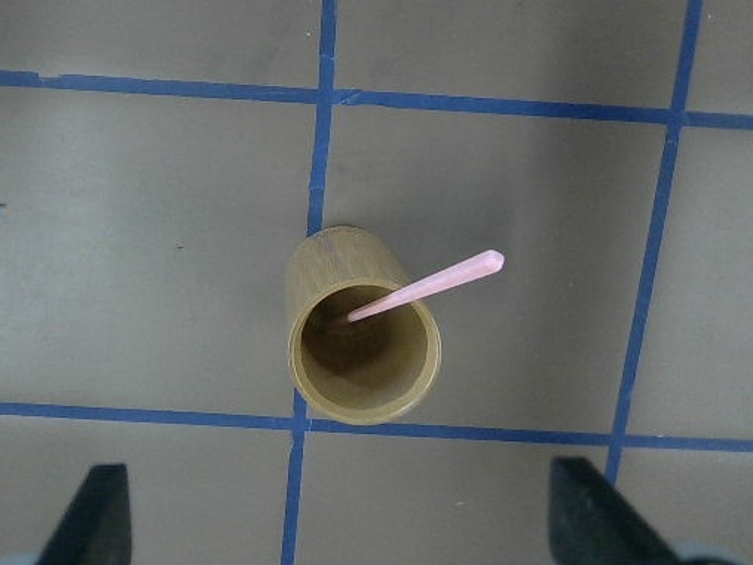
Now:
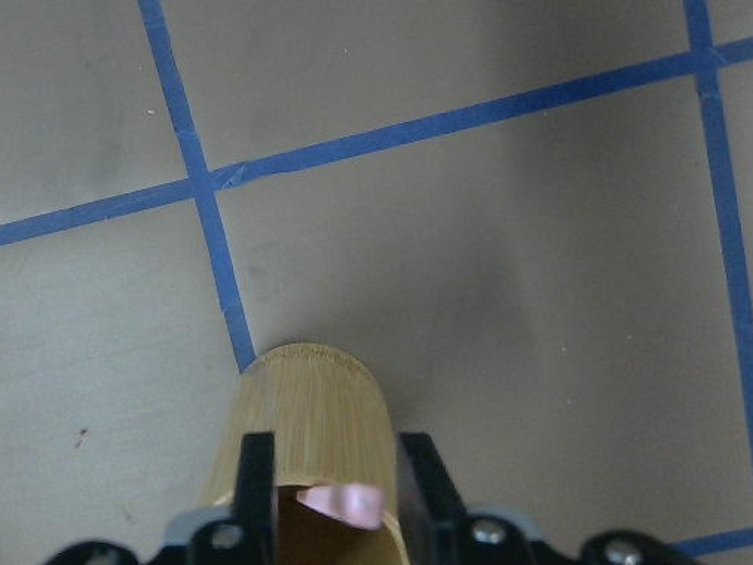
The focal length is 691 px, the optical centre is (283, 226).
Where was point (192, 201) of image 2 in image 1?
[314, 106]
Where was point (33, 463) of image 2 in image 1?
[133, 260]
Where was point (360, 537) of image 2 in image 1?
[372, 357]
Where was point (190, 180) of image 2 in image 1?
[318, 91]
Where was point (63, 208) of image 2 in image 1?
[220, 82]
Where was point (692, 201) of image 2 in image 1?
[638, 207]
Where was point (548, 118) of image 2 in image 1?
[568, 124]
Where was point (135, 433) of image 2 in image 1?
[217, 259]
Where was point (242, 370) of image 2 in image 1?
[309, 235]
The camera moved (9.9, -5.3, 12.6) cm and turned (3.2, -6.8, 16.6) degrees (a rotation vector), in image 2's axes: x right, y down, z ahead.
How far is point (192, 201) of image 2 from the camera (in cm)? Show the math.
In image 1: (314, 106)
Lens distortion: small
Without the rotation = (314, 106) rotated by (-3.2, 6.8, -16.6) degrees = (365, 128)
Disparity in x = 365 - 192 = 173 px
Pixels from centre = 365 - 283 = 82 px
Depth = (focal length * move right - pixels from centre * move ahead) / disparity = (691 * 9.9 - 82 * 12.6) / 173 = (6840.9 - 1033.2) / 173 = 5807.7 / 173 = 33.6 cm
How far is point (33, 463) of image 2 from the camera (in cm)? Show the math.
In image 1: (133, 260)
Lens distortion: small
Without the rotation = (133, 260) rotated by (-3.2, 6.8, -16.6) degrees = (237, 327)
Disparity in x = 237 - 33 = 204 px
Pixels from centre = 237 - 283 = -46 px
Depth = (focal length * move right - pixels from centre * move ahead) / disparity = (691 * 9.9 - (-46) * 12.6) / 204 = (6840.9 - (-579.6)) / 204 = 7420.5 / 204 = 36.4 cm
